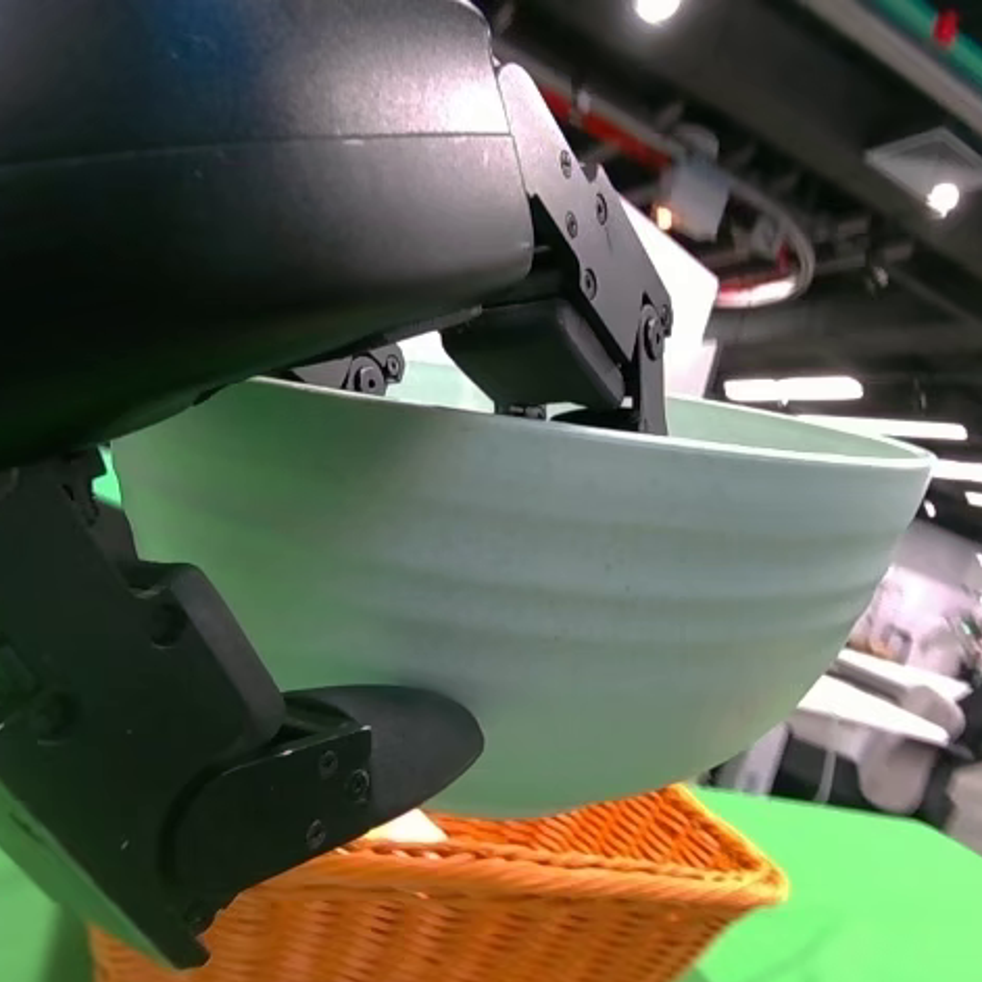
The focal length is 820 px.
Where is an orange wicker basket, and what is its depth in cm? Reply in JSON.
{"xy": [474, 897], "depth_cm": 27.3}
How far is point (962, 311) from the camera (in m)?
4.551
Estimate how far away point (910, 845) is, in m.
0.730
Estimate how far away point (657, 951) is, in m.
0.323
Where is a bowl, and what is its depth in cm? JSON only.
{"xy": [538, 586], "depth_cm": 10.2}
